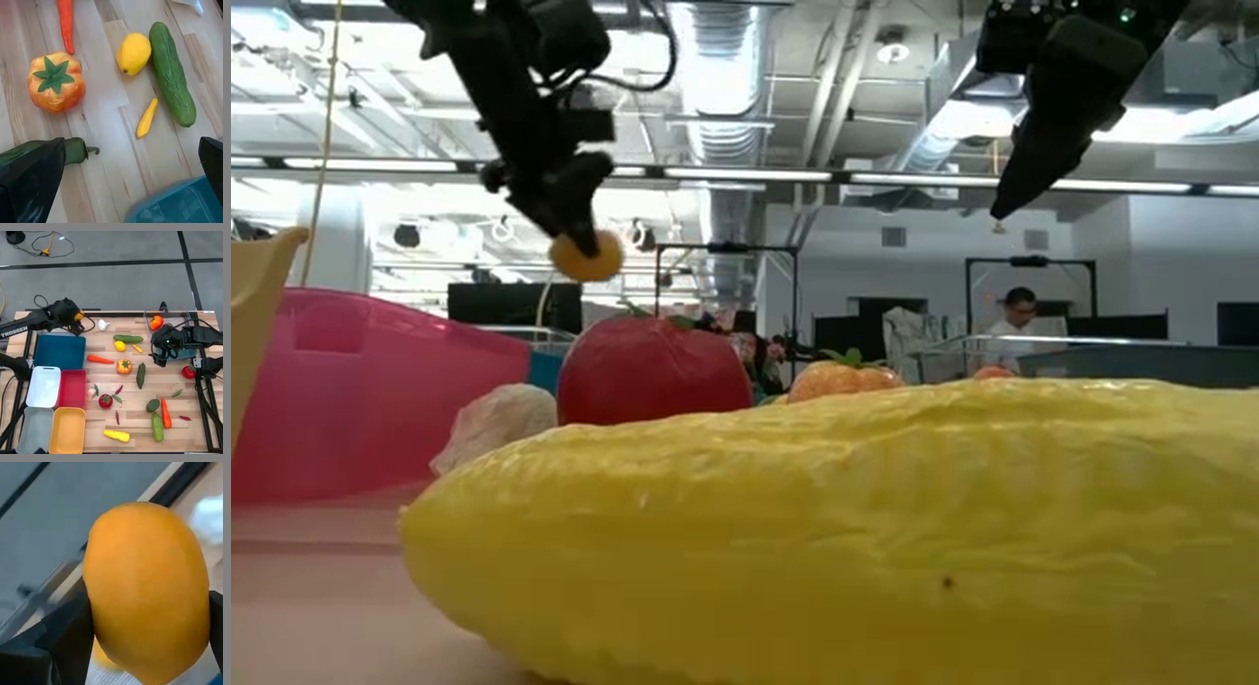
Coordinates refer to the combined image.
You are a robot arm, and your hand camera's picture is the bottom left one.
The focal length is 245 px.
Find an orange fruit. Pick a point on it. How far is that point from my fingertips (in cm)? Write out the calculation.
Where the fingertips would meet: pixel (150, 603), depth ~ 11.0 cm
Orange fruit: pixel (147, 603), depth ~ 8.8 cm
Ahead = object depth - fingertip depth = 8.8 - 11.0 = -2.2 cm
Right of the fingertips ~ -0.3 cm
Down from the fingertips ~ -0.4 cm
Straight-line distance = sqrt(ahead**2 + right**2 + down**2) = sqrt((-2.2)**2 + (-0.3)**2 + (-0.4)**2) = 2.3 cm
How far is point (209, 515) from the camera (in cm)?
26.1
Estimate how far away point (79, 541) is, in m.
1.37
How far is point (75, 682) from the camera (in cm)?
7.7
